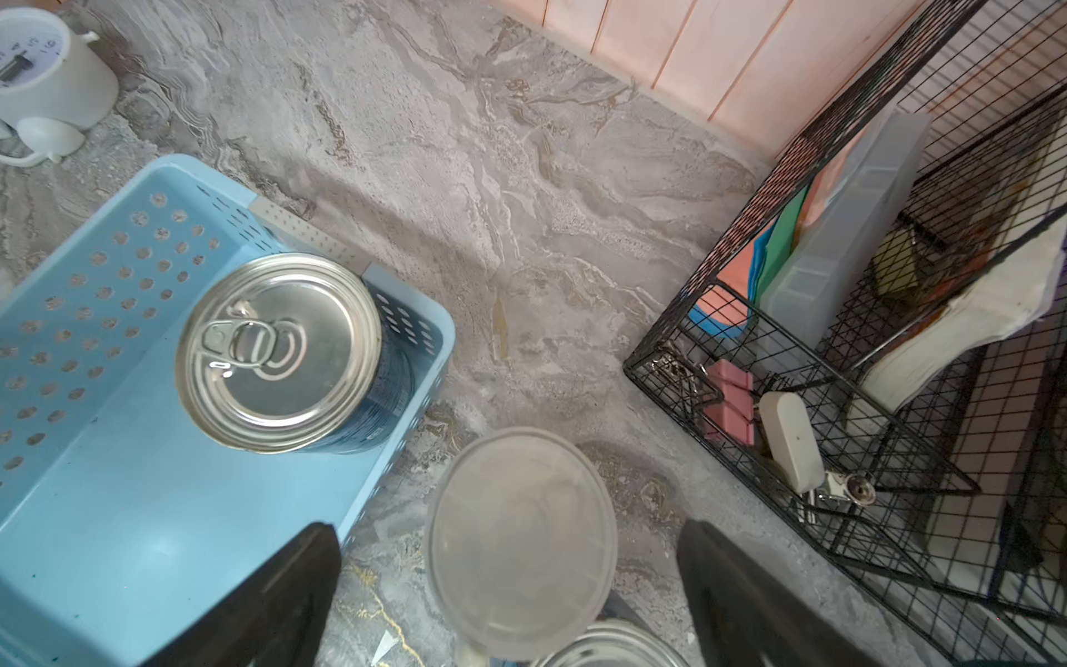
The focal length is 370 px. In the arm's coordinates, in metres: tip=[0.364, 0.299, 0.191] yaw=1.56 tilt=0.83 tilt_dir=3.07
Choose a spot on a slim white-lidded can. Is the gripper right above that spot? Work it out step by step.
Slim white-lidded can: at (523, 543)
Where the gripper would land: (510, 527)
Offset right in the picture ≈ 0.005 m
Offset up in the picture ≈ -0.005 m
Picture right, in the arm's axes = (cos(yaw), sin(yaw)) = (cos(1.56), sin(1.56)) = (0.011, 1.000)
Picture up, in the arm's axes = (-sin(yaw), cos(yaw)) = (-1.000, 0.011)
Move = offset right × picture right + offset up × picture up = 0.005 × (0.011, 1.000) + (-0.005) × (-1.000, 0.011) = (0.005, 0.005) m
Target = tip + move = (0.364, 0.299) + (0.005, 0.005) = (0.369, 0.304) m
Distance to move = √(0.005² + 0.005²) = 0.007 m
Lined up (within 0.02 m)? 0.007 < 0.02, so yes
